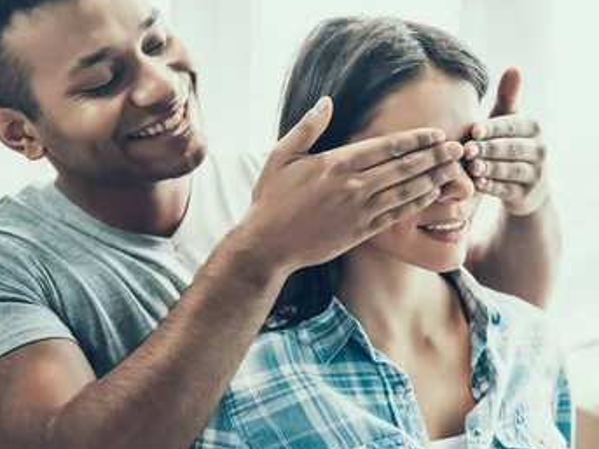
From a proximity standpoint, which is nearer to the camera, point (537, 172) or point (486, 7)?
point (537, 172)

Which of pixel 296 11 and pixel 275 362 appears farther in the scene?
pixel 296 11

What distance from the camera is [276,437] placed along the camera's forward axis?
110 cm

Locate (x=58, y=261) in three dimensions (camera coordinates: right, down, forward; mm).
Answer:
(-325, 50, 1338)

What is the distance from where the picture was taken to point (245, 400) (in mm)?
1121

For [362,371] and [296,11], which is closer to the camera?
[362,371]

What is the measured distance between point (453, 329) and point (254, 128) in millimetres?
1269

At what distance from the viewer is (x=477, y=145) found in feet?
3.75

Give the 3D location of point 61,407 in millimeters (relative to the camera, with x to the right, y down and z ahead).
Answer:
(-270, 209, 1129)

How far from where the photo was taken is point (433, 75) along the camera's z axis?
1.14 meters

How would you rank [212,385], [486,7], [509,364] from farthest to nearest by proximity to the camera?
[486,7], [509,364], [212,385]

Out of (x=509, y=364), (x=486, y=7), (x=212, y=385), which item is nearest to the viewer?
(x=212, y=385)

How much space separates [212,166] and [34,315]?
52cm

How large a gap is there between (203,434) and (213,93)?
1445mm

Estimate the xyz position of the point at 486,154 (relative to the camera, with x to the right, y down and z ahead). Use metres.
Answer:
(0.23, -0.09, 1.17)

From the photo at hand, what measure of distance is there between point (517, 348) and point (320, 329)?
306 mm

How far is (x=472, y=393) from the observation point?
124 cm

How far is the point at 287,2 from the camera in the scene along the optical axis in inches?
95.4

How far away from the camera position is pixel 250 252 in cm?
107

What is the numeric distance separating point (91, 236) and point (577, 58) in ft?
4.93

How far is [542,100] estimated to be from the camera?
2.44 meters

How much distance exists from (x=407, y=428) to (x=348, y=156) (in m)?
0.34

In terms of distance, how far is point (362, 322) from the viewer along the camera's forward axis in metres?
1.22
